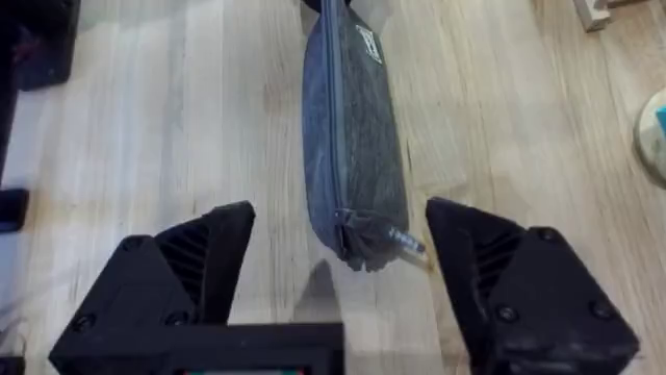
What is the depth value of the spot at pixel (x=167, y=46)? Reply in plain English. The camera's distance to the spot at pixel (x=167, y=46) comes out to 43.7 cm.
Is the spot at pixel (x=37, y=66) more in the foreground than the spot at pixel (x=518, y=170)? no
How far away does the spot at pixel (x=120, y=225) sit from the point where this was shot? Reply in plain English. The distance from the camera to the spot at pixel (x=120, y=225) is 37.9 cm.
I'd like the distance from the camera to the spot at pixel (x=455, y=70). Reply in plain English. The spot at pixel (x=455, y=70) has a depth from the camera of 36.0 cm.
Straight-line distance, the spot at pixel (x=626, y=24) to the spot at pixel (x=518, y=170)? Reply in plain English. Taking depth into account, the spot at pixel (x=626, y=24) and the spot at pixel (x=518, y=170) are 17.0 cm apart.
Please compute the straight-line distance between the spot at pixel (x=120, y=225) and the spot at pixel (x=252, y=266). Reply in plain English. distance from the spot at pixel (x=120, y=225) to the spot at pixel (x=252, y=266) is roughly 14.9 cm
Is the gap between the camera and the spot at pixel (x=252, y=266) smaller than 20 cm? no
